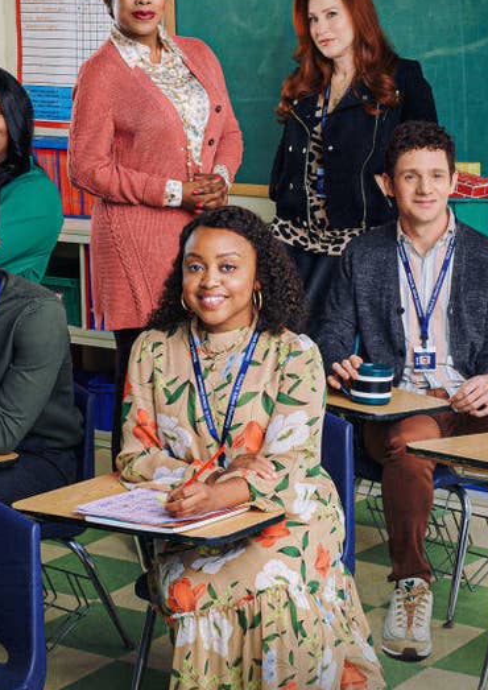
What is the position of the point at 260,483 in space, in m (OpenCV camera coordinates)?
(0.03, 0.27, 3.13)

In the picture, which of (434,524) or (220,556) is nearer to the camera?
(220,556)

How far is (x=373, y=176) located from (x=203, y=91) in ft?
1.84

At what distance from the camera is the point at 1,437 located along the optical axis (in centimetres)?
349

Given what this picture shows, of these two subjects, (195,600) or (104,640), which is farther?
(104,640)

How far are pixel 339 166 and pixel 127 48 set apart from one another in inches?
28.6

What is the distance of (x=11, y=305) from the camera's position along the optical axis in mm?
3607

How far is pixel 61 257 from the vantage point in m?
5.97

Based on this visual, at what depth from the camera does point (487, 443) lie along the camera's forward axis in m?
3.63

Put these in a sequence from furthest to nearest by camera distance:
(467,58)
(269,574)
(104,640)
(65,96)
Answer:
1. (65,96)
2. (467,58)
3. (104,640)
4. (269,574)

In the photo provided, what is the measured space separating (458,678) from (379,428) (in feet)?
2.27

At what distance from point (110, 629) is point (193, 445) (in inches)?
40.3

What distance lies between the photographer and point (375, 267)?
4.22 m

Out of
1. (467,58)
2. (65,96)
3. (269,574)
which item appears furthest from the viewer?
(65,96)

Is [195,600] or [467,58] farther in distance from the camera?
[467,58]

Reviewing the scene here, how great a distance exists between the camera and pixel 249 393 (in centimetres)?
327

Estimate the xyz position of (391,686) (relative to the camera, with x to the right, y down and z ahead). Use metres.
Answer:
(0.34, 0.80, 3.76)

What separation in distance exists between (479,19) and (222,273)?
2184 millimetres

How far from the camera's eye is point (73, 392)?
3.73 meters

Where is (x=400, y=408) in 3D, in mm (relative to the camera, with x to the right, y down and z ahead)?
(377, 152, 3812)

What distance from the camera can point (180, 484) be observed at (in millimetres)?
3181

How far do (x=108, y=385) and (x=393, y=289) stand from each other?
6.09ft

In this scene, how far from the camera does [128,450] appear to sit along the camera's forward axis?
130 inches
